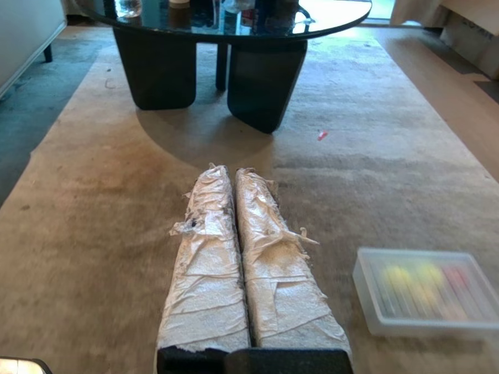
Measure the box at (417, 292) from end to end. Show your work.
Physical size ≈ 28.2 cm
Edges: (357, 290), (496, 295)
Size in pixels = √((496 - 357)² + (295 - 290)²) = 139 px
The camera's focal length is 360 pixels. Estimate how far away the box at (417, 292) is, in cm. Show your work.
Depth = focal length × physical size / size in pixels = 360 × 28.2 / 139 = 73.0 cm
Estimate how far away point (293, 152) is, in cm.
120.0
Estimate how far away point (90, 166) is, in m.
1.126
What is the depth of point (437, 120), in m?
1.382
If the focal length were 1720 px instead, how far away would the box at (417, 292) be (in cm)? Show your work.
Depth = focal length × physical size / size in pixels = 1720 × 28.2 / 139 = 348.9 cm
